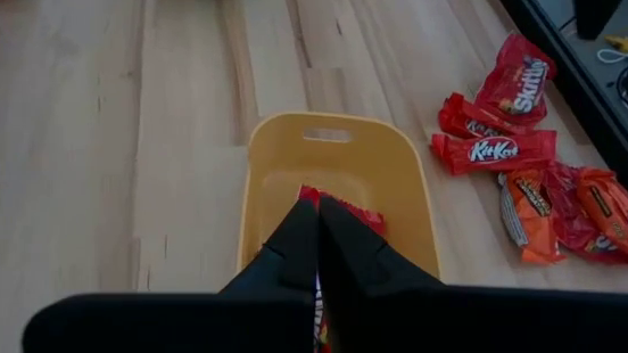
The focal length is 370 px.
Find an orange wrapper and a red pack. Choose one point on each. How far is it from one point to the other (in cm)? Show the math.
Orange wrapper: pixel (526, 210), depth ≈ 26.1 cm
Red pack: pixel (513, 153), depth ≈ 27.8 cm
Gap in the image plane ≈ 4.0 cm
Depth gap = 27.8 - 26.1 = 1.7 cm
Total distance = √(gap in the image plane² + depth gap²) = √(4.0² + 1.7²) = 4.3 cm
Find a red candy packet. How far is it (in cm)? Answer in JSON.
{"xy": [468, 121], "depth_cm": 30.4}
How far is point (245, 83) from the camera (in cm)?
31.4
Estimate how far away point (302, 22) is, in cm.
36.1
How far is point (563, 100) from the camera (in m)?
0.348
